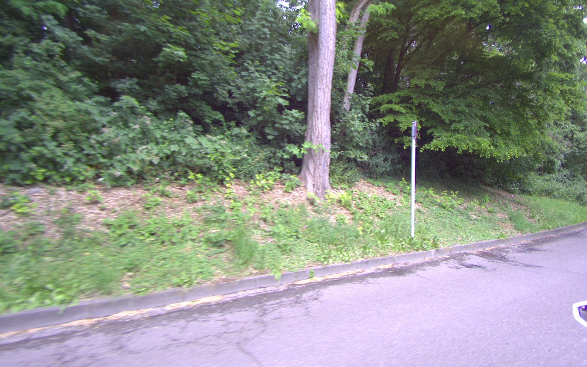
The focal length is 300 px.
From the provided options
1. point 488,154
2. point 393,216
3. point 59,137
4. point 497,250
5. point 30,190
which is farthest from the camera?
point 488,154

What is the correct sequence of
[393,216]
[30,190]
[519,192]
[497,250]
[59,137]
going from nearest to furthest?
[30,190]
[59,137]
[393,216]
[497,250]
[519,192]

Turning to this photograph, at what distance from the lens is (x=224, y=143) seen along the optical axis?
721 centimetres

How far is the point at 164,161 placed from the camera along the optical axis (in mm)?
6649

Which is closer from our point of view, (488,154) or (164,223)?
(164,223)

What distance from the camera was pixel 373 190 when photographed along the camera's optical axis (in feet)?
31.0

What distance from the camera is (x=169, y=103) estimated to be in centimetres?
733

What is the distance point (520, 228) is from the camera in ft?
32.5

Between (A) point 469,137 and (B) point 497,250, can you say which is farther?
(A) point 469,137

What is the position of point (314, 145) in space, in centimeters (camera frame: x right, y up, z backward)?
(47, 97, -749)

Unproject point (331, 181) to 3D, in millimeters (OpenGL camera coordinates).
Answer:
(989, 118, -8212)

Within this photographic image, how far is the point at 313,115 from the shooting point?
735 centimetres

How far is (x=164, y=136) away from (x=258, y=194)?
2.54 m

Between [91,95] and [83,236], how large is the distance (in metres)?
3.17

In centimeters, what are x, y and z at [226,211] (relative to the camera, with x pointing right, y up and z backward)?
(-136, -49, -588)

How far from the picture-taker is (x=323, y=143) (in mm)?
7626

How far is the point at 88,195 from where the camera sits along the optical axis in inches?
207

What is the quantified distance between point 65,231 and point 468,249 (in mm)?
8219

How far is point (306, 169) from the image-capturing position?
25.2 ft

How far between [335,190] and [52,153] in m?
6.00

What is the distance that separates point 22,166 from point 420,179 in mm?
13011

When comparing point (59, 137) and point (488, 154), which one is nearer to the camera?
point (59, 137)

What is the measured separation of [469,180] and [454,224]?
28.9 ft
